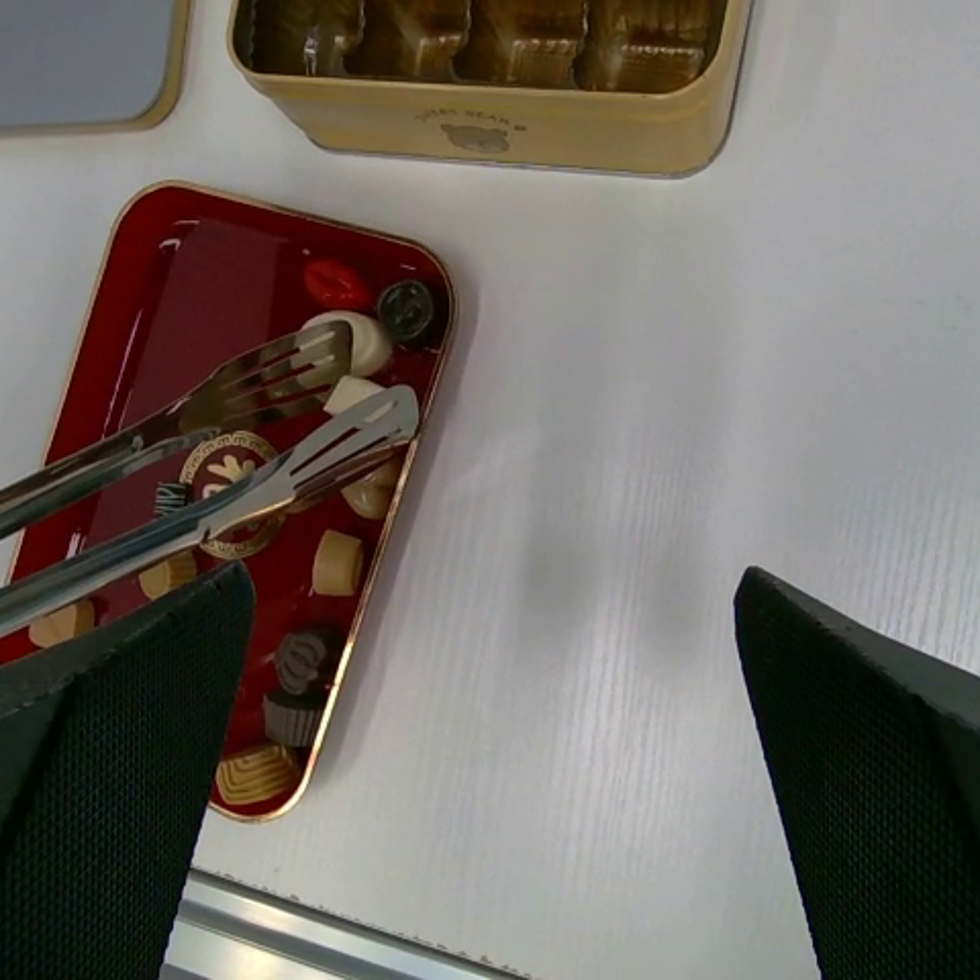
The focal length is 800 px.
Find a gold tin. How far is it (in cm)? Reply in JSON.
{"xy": [627, 113], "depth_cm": 25.8}
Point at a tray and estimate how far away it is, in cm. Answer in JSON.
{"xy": [201, 280], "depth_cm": 35.5}
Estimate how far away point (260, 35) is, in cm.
29.9
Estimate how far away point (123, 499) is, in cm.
36.0
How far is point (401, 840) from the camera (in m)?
0.32
